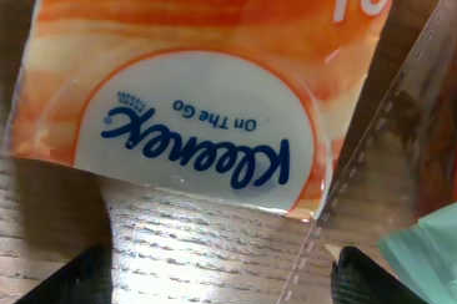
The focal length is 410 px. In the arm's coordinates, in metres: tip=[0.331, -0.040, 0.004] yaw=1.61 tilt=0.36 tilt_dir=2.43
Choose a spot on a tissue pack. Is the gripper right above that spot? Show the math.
Tissue pack: pixel (194, 38)
Going straight down, the gripper lands at: (210, 248)
Error right in the picture ≈ -0.010 m
Error up in the picture ≈ 0.052 m
Picture right, in the arm's axes = (cos(yaw), sin(yaw)) = (cos(1.61), sin(1.61)) = (-0.039, 0.999)
Picture up, in the arm's axes = (-sin(yaw), cos(yaw)) = (-0.999, -0.039)
Move = error right · picture right + error up · picture up = -0.010 · (-0.039, 0.999) + 0.052 · (-0.999, -0.039) = (-0.052, -0.012) m
Goal = tip + move = (0.331, -0.040) + (-0.052, -0.012) = (0.279, -0.052) m
Length of the move = √((-0.052)² + (-0.012)²) = 0.053 m
Lined up (within 0.02 m)? 0.053 ≥ 0.02, so no
